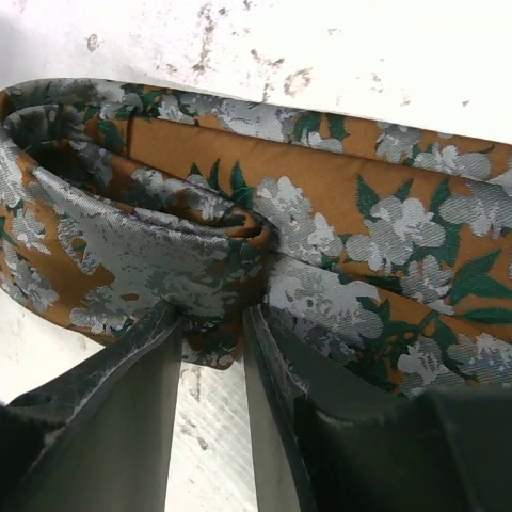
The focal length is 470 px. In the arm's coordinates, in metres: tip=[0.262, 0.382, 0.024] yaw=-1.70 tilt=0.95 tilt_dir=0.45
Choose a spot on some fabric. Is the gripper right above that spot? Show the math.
Fabric: at (459, 258)
Going straight down, the gripper lands at: (212, 312)
Error right in the image ≈ 0.070 m
Error up in the image ≈ 0.022 m
Image right, in the arm's axes = (cos(yaw), sin(yaw)) = (cos(-1.70), sin(-1.70)) = (-0.129, -0.992)
Image up, in the arm's axes = (-sin(yaw), cos(yaw)) = (0.992, -0.129)
Move = error right * image right + error up * image up = 0.070 * (-0.129, -0.992) + 0.022 * (0.992, -0.129) = (0.013, -0.072) m
Goal = tip + move = (0.262, 0.382) + (0.013, -0.072) = (0.275, 0.310) m
Length of the move = sqrt(0.013^2 + (-0.072)^2) = 0.073 m
Lined up (within 0.02 m)? 0.073 >= 0.02, so no
